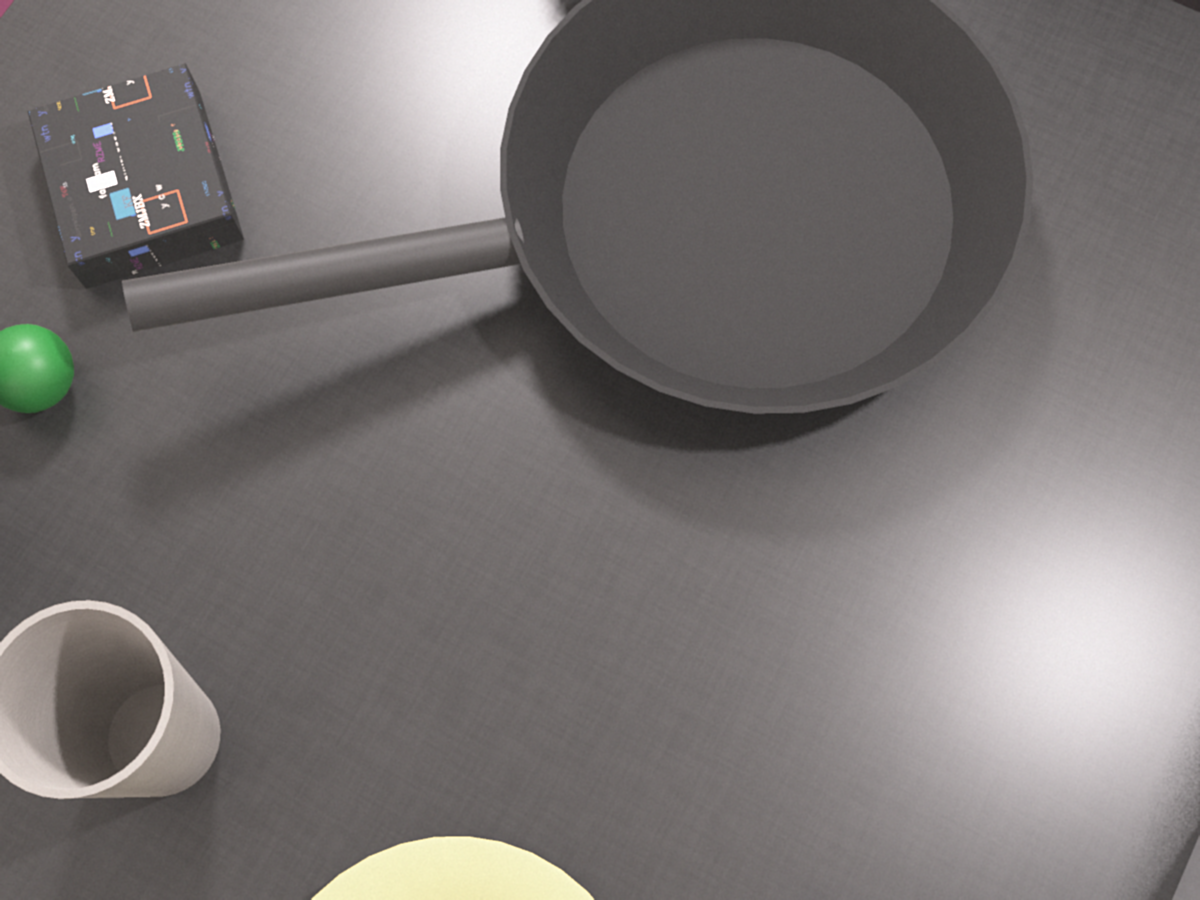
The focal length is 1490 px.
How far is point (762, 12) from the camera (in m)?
0.731
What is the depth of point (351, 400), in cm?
68.6
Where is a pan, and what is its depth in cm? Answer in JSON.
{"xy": [722, 200], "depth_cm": 71.2}
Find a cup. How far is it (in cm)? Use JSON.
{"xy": [99, 707], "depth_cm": 62.3}
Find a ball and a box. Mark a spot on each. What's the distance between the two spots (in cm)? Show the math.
Ball: pixel (33, 368), depth ≈ 65.4 cm
Box: pixel (134, 176), depth ≈ 69.4 cm
Difference across the image ≈ 9.7 cm
Depth difference = 69.4 - 65.4 = 4.0 cm
Total distance = √(difference across the image² + depth difference²) = √(9.7² + 4.0²) = 10.5 cm
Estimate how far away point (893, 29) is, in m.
0.715
